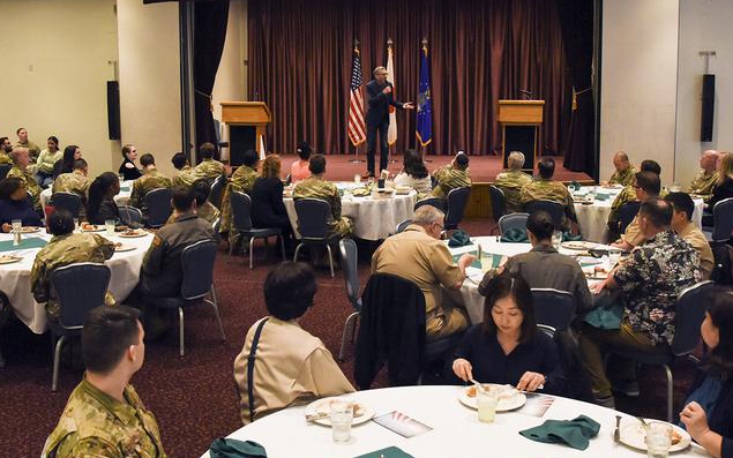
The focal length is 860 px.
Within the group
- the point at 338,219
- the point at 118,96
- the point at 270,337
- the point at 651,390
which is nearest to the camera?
the point at 270,337

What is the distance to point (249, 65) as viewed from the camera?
17797 millimetres

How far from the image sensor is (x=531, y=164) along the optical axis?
13334 millimetres

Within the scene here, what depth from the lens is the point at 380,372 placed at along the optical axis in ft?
19.8

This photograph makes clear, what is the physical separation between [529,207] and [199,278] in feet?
11.9

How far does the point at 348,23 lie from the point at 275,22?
1507mm

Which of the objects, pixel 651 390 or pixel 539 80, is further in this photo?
pixel 539 80

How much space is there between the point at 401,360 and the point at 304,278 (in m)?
1.50

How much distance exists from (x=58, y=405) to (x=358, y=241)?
16.9 feet

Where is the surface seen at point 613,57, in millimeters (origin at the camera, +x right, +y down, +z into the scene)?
(3575, -2488, 12541)

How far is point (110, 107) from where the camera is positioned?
15563 mm

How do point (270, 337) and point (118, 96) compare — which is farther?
point (118, 96)

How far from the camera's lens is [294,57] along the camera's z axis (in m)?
17.7

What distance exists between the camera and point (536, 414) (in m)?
3.08

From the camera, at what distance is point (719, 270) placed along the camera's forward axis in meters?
7.71

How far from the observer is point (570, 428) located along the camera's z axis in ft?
9.38

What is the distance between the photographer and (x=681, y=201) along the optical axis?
5940mm

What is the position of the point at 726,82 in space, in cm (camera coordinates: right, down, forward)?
(569, -231, 1371)

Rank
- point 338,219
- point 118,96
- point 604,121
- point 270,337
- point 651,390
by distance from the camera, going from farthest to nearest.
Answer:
point 118,96
point 604,121
point 338,219
point 651,390
point 270,337

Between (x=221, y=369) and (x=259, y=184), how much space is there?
3.34 meters

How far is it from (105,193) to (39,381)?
8.84ft

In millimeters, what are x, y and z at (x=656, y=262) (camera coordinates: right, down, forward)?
(1594, 185, 4748)
